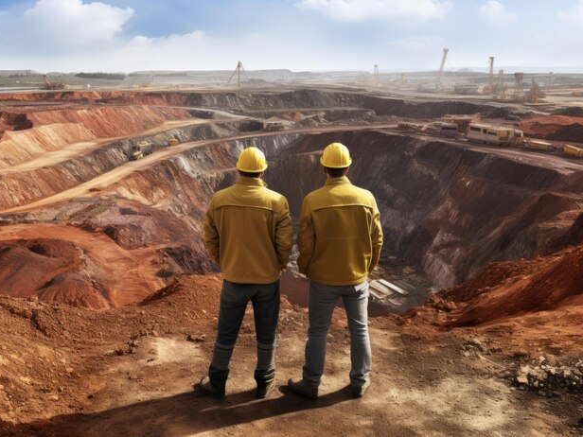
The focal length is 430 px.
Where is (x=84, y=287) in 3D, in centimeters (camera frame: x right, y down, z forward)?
(-755, 251, 1575)

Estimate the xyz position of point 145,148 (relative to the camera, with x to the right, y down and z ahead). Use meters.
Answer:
(-13.04, -6.21, 38.47)

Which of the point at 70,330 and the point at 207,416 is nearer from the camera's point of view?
the point at 207,416

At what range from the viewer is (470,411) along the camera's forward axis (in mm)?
4958

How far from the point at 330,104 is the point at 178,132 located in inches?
1352

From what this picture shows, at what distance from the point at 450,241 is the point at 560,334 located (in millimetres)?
22133

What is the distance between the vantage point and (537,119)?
4530 centimetres

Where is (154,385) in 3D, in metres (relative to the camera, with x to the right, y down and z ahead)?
(-1.80, 2.20, 5.69)

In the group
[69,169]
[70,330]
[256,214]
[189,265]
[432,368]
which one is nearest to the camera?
[256,214]

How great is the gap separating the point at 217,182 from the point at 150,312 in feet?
103

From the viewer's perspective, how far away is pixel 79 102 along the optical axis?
187ft

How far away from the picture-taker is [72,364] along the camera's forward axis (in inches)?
242

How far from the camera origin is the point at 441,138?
38.9m

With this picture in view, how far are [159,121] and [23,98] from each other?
25708 mm

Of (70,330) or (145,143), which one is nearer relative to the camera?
(70,330)

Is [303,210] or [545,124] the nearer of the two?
[303,210]

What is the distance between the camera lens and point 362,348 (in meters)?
5.21

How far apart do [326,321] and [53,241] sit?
1707 cm

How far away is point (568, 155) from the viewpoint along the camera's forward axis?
1188 inches

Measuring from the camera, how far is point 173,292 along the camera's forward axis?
10.6 m

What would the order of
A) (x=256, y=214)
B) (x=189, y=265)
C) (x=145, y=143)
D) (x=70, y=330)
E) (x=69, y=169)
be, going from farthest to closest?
(x=145, y=143)
(x=69, y=169)
(x=189, y=265)
(x=70, y=330)
(x=256, y=214)

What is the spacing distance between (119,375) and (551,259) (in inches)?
469

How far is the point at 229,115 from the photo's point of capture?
5824cm
